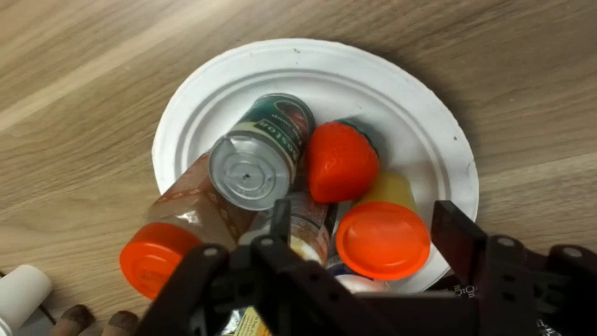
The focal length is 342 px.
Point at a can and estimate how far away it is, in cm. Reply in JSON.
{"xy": [250, 172], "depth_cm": 16.8}
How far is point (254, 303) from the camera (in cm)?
11.7
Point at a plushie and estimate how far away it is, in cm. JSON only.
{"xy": [342, 163], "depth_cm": 17.9}
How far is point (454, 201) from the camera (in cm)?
20.6
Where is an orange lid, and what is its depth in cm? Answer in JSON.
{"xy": [385, 240], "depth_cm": 18.5}
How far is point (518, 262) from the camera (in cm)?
10.5
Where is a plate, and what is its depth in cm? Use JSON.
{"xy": [299, 54], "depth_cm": 18.0}
